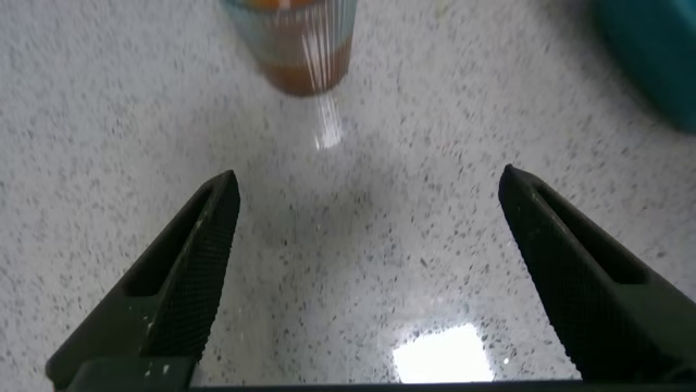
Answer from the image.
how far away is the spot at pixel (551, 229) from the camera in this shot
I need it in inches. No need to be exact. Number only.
4
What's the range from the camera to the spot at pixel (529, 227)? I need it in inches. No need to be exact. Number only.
4
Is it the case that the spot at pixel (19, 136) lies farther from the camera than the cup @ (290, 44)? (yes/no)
yes
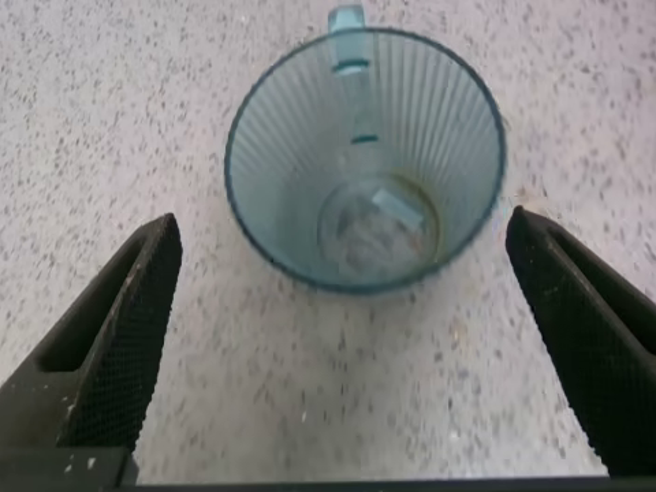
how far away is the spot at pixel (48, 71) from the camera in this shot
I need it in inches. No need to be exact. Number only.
12
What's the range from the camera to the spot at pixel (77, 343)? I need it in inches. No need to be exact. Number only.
3
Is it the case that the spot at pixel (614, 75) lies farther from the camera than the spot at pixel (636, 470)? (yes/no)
yes
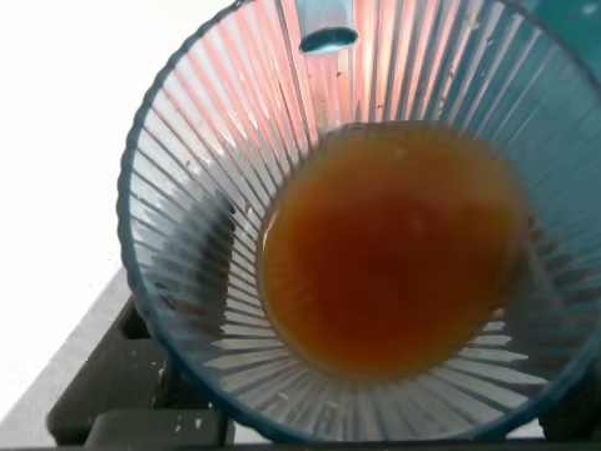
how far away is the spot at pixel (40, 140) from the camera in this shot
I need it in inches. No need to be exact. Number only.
13
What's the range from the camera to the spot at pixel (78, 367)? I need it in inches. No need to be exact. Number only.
19
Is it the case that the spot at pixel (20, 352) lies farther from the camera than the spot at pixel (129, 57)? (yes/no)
yes
